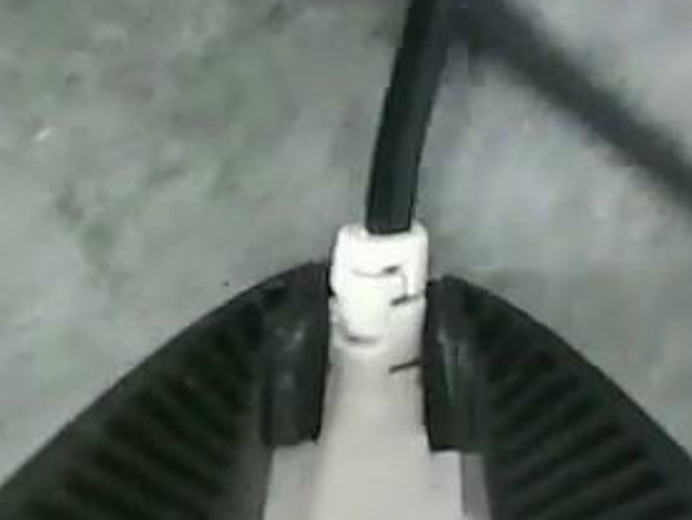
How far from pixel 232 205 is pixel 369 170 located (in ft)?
0.05

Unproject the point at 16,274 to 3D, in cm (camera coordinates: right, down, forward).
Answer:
(-3.4, 0.1, 12.2)

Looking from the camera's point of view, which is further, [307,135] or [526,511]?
[307,135]

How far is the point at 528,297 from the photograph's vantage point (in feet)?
0.41

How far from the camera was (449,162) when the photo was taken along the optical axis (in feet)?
0.39

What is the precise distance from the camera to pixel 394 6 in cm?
11.2

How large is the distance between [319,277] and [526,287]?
0.02 metres

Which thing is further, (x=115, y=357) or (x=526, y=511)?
(x=115, y=357)

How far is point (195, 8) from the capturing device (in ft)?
0.36

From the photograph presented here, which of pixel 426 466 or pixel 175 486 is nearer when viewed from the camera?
pixel 175 486

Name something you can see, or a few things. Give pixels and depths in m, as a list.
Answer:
- white two-prong plug (364, 488): 0.127 m

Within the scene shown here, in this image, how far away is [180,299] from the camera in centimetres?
12.4

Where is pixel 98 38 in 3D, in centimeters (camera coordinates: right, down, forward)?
(-2.4, -2.2, 11.2)

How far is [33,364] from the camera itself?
0.13 m

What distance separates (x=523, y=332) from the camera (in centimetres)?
11.3

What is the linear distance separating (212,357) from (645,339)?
0.05 meters

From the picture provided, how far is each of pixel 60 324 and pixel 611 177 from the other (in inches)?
2.41

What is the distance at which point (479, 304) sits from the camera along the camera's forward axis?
118 millimetres
